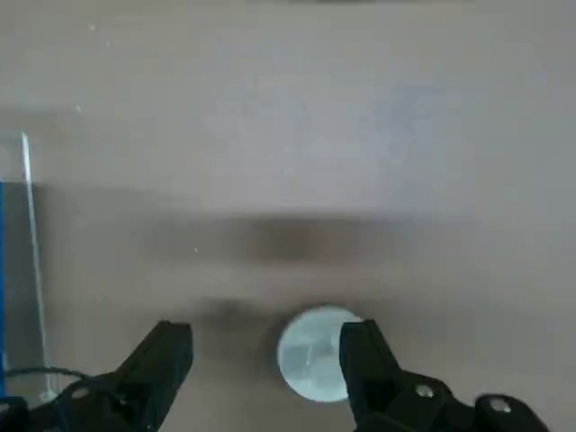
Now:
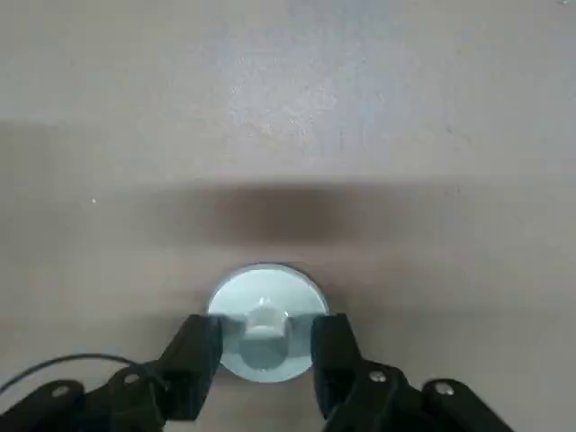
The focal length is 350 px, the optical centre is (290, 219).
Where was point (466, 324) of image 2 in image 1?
[482, 363]
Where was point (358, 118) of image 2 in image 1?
[405, 201]
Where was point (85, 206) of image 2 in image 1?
[190, 255]
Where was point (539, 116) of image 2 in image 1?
[540, 207]
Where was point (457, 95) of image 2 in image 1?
[479, 188]
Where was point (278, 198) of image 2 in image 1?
[340, 257]
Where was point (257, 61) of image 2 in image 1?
[332, 156]
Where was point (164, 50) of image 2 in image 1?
[263, 144]
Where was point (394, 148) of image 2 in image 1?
[431, 224]
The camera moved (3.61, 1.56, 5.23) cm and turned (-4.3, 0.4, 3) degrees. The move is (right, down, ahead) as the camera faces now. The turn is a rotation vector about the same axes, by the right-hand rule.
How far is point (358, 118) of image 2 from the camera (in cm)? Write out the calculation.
In image 1: (405, 201)
Lens distortion: small
Corrected for the turn = (405, 201) rotated by (4.3, -0.4, -3) degrees = (401, 169)
Disparity in y = 169 − 118 = 51 px
Pixels from centre = 169 − 219 = -50 px
Depth = (focal length × move down − pixels from centre × move ahead) ÷ disparity = (350 × 1.56 − (-50) × 5.23) ÷ 51 = (546 − (-261.5)) ÷ 51 = 807.5 ÷ 51 = 15.8 cm
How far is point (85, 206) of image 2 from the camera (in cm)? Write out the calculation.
In image 1: (190, 255)
Lens distortion: small
Corrected for the turn = (190, 255) rotated by (4.3, -0.4, -3) degrees = (189, 234)
Disparity in x = 189 − 85 = 104 px
Pixels from centre = 189 − 290 = -101 px
Depth = (focal length × move right − pixels from centre × move ahead) ÷ disparity = (350 × 3.61 − (-101) × 5.23) ÷ 104 = (1263.5 − (-528.23)) ÷ 104 = 1791.73 ÷ 104 = 17.2 cm
